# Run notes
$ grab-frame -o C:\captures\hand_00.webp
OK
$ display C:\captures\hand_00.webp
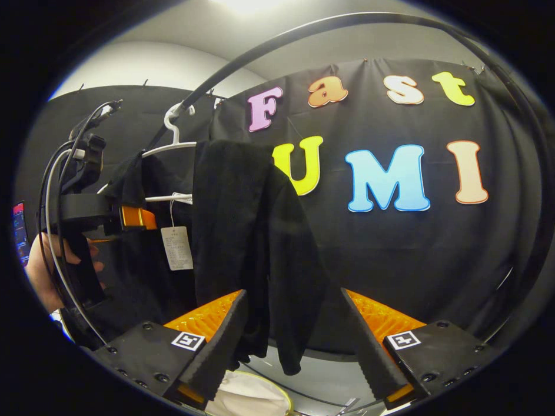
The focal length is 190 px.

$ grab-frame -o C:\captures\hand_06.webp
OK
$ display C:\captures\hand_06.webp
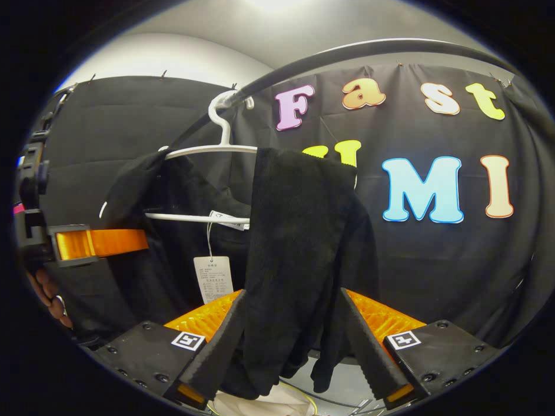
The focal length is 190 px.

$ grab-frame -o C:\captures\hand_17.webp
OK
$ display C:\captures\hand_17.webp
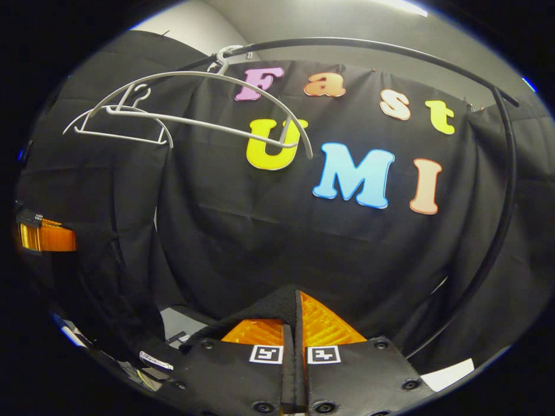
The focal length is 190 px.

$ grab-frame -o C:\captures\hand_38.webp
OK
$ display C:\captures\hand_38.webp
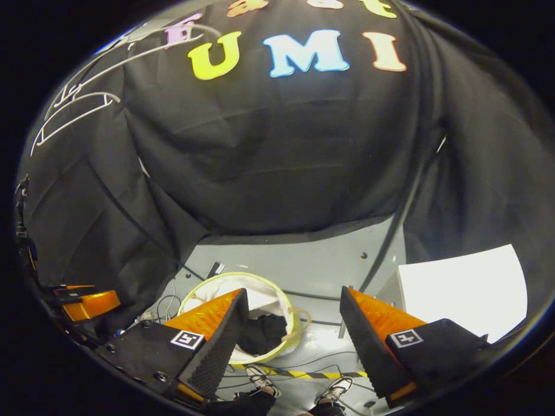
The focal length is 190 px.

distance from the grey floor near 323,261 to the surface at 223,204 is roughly 71.1 centimetres
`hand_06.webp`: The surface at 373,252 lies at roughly 24.1 centimetres from the camera.
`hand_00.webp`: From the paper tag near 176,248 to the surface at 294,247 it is 22.6 centimetres.
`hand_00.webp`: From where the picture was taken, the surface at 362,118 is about 70.3 centimetres away.
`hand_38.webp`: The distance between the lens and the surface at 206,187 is 105.0 centimetres.
